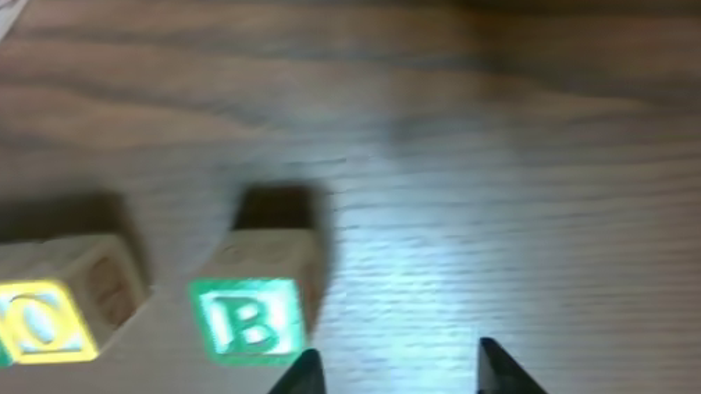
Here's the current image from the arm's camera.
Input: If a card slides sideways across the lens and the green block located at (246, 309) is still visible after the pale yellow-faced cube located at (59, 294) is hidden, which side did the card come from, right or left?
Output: left
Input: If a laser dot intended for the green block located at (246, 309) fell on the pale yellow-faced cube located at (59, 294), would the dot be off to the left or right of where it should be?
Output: left
